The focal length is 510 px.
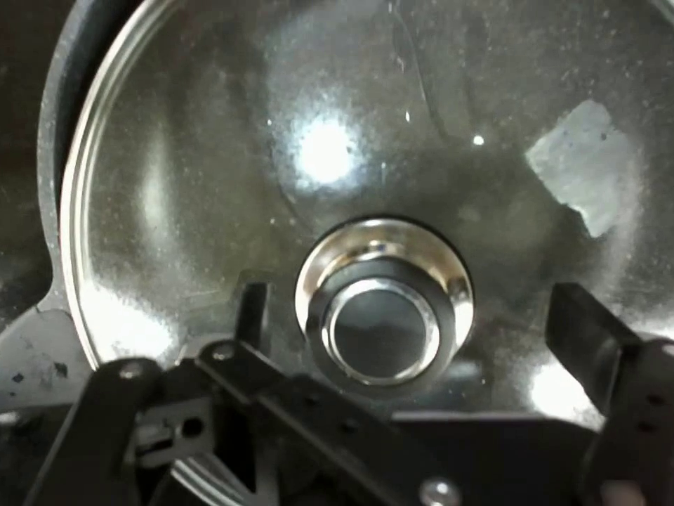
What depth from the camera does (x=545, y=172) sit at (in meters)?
0.17

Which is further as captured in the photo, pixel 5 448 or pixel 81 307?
pixel 5 448

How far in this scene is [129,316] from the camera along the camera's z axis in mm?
223

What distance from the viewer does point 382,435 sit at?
0.08 meters

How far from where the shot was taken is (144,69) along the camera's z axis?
196 millimetres

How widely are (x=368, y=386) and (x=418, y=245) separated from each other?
1.84 inches

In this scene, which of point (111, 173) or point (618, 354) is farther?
point (111, 173)

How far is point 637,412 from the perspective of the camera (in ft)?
0.30

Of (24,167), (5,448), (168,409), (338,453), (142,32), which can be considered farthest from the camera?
(5,448)

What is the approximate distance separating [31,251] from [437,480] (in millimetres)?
299

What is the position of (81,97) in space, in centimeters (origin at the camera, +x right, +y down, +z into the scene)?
(-9.7, -5.9, 19.2)

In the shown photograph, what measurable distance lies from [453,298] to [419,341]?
17 mm

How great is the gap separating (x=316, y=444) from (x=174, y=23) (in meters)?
0.17

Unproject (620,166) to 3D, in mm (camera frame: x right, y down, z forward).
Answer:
(90, -28, 169)

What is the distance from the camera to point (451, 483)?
0.07 m

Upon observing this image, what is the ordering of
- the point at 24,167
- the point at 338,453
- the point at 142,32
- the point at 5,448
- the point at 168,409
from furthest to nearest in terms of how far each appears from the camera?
1. the point at 5,448
2. the point at 24,167
3. the point at 142,32
4. the point at 168,409
5. the point at 338,453

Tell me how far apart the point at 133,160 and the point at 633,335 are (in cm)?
18.6

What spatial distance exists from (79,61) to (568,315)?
18.5cm

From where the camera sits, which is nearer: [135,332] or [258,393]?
[258,393]

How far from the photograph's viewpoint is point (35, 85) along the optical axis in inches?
10.23

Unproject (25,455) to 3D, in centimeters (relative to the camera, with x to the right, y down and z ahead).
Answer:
(-22.4, 14.5, 36.2)

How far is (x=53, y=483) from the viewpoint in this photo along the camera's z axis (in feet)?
0.25

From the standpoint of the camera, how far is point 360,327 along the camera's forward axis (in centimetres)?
15.5
